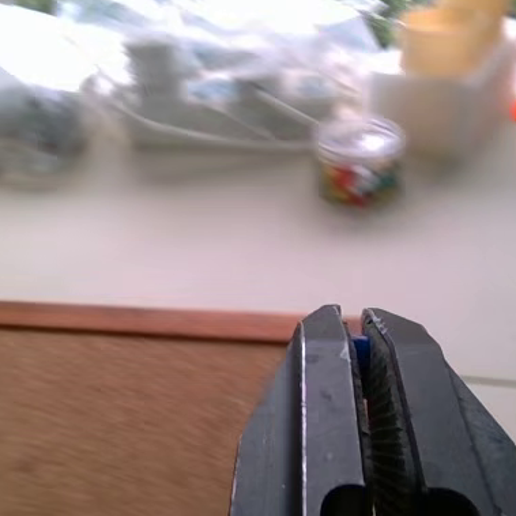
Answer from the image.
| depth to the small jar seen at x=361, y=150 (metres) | 0.335 |
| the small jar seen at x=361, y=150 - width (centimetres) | 5.3 |
